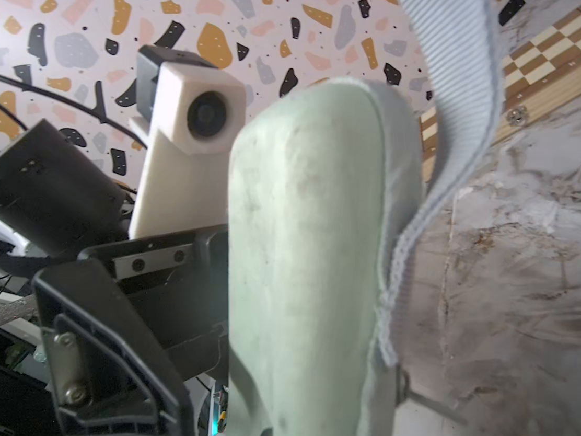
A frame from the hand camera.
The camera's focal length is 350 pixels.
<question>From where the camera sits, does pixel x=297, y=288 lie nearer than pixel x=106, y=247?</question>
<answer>Yes.</answer>
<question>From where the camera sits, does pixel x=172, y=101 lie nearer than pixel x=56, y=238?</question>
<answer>Yes.</answer>
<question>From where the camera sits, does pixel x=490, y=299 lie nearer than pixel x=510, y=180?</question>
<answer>Yes.</answer>
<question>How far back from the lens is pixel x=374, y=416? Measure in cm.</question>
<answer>Pixel x=374, y=416 sits 5.9 centimetres from the camera.</answer>
